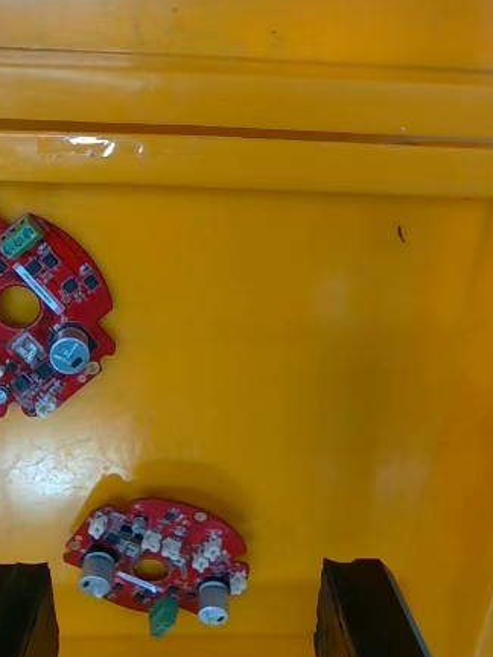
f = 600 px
(1) Need to know the nearer one: point 407,248 or point 265,116.
Solution: Point 265,116
(2) Find the distance between point 175,537 and the camera. A rough figure will do.
Solution: 30 centimeters
(3) Depth reading at point 79,587? A rough figure will do.
Solution: 30 centimeters
(4) Taking depth into account, what's the distance between point 79,587 and point 107,391? A rough figure will do.
Solution: 11 centimeters
(5) Along the viewing direction, how far away is point 204,148? A rough figure will do.
Solution: 17 centimeters
(6) How much deeper does point 262,612 sit in the image than point 107,391? A rough figure will do.
Solution: 7 centimeters
(7) Estimate the distance that separates point 262,612 and point 204,148. A rough figure will do.
Solution: 27 centimeters
